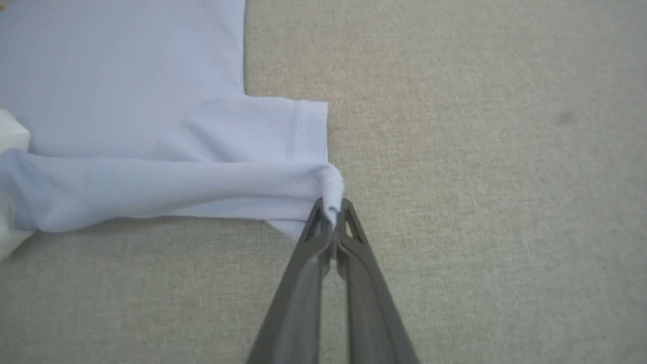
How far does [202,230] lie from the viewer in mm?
151

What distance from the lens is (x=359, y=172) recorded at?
15.8 cm

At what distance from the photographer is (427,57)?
19.1 cm

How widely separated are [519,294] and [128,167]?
0.753ft

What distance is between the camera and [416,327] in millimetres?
129

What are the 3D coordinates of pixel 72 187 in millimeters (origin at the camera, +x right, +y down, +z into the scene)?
(-150, 4, 142)

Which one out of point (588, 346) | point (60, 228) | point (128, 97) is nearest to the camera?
point (588, 346)

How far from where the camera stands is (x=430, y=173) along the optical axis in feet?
0.515

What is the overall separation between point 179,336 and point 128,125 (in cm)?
14.3

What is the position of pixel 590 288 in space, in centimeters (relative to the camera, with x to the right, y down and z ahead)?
(14.9, 6.1, 13.1)

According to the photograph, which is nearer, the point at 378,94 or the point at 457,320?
the point at 457,320

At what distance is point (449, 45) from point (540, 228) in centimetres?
14.7

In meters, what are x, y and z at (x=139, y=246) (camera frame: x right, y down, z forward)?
(-0.114, 0.041, 0.151)

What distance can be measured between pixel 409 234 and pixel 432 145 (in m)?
0.062

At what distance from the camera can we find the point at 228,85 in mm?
181

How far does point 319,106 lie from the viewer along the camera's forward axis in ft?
0.547

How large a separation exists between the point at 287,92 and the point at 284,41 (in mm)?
54

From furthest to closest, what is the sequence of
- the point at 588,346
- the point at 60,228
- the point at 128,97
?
the point at 128,97, the point at 60,228, the point at 588,346

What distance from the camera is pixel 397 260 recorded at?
0.458 ft

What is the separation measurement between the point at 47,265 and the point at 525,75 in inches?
14.13

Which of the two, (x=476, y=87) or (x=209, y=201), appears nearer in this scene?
(x=209, y=201)

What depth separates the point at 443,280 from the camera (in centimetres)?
13.6
